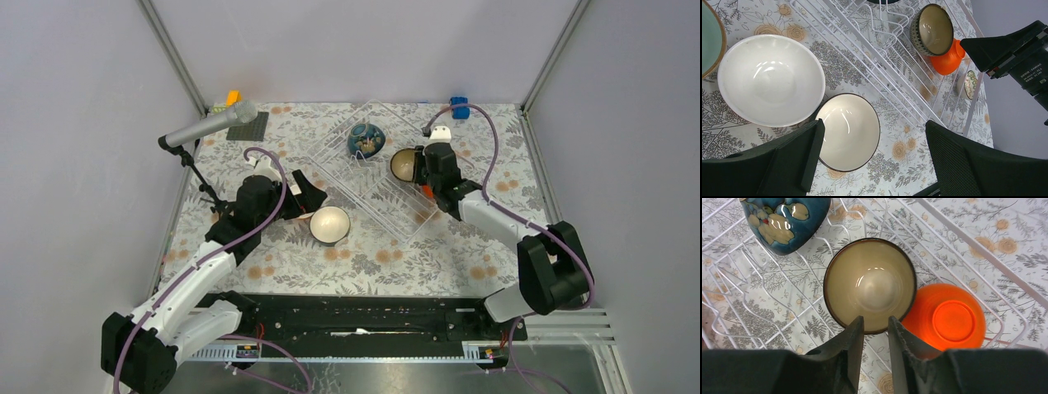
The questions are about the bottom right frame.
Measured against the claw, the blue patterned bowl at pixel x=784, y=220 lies left.
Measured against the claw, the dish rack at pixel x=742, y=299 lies left.
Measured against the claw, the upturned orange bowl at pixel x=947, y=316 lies right.
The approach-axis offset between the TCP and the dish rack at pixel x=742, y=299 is 11.0 centimeters.
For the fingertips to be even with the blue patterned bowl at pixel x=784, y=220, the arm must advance 11.9 centimeters.
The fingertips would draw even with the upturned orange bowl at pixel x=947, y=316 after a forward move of 2.5 centimeters.
